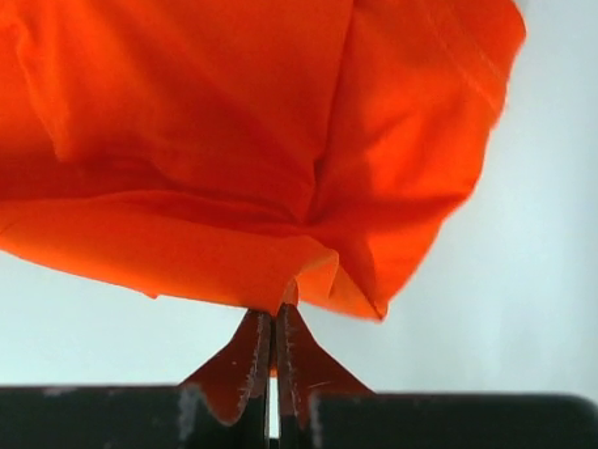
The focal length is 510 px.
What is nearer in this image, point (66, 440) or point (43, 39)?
point (66, 440)

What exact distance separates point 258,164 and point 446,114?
91 millimetres

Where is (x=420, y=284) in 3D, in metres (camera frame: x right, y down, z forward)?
(0.069, 0.035, 0.295)

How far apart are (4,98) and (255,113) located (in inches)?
5.59

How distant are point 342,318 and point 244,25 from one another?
0.181 m

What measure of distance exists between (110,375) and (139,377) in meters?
0.027

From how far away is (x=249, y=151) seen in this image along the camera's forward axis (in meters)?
0.251

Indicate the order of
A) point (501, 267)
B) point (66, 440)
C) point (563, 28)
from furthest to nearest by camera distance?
point (501, 267), point (563, 28), point (66, 440)

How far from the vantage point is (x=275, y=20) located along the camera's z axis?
0.218 metres

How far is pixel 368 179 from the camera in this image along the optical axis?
0.789 ft

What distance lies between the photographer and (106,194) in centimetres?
26.6

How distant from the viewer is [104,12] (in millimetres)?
233

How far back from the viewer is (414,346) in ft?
1.062

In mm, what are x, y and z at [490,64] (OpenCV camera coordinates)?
(72, -60, 198)

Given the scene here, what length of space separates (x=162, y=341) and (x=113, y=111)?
0.600 ft

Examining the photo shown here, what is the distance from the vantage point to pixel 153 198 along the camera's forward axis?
26.1 centimetres

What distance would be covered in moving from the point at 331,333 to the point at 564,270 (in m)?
0.140

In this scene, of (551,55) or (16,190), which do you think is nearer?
(551,55)

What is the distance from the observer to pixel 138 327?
0.367m

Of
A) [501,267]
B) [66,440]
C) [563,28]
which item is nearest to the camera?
[66,440]

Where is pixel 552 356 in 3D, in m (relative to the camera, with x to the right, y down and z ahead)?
(0.151, 0.079, 0.307)

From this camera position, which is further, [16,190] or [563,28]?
[16,190]

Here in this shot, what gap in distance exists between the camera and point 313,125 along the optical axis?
238 mm
